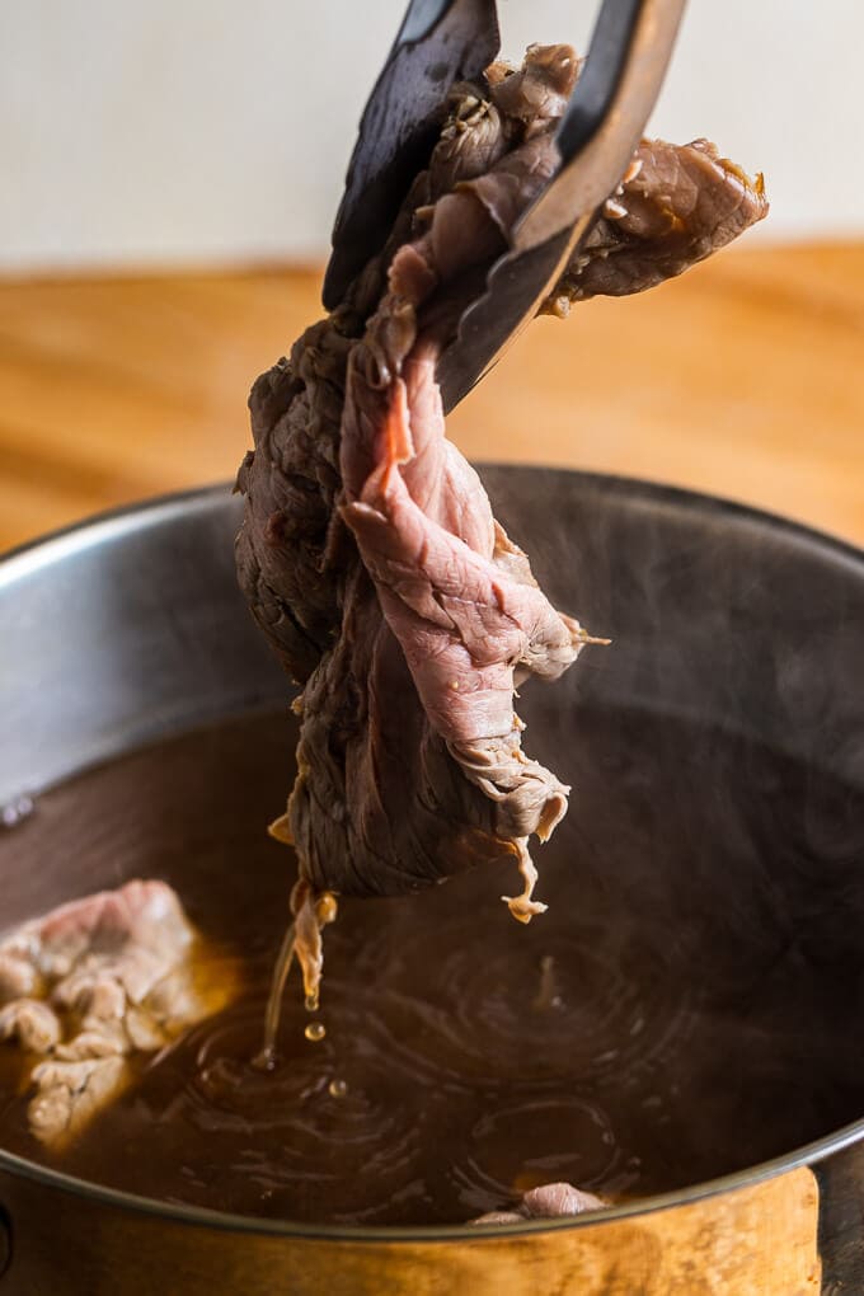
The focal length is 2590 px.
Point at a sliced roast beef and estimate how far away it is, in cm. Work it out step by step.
Location: (425, 519)
Opposite edges: (347, 888), (541, 52)
Apparent size = sqrt((541 - 347)^2 + (888 - 52)^2) = 858 px
Real size ≈ 16.5 cm
Distance = focal length * real size / apparent size = 2590 * 16.5 / 858 = 49.8 cm
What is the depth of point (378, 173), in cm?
48.6
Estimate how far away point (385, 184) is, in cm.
48.8
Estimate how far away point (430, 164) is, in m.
0.480
